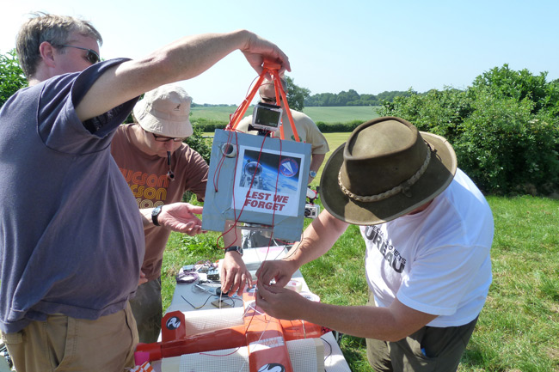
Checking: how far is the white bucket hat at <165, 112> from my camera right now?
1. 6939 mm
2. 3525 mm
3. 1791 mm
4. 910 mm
3.

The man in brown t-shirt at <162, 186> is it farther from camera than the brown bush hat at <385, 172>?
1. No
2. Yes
2.

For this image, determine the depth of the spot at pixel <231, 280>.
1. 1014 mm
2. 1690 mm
2.

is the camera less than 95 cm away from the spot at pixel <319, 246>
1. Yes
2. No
2.

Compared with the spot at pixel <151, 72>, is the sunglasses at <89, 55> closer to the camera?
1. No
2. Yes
1.

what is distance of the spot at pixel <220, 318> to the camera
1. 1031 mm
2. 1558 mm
2.

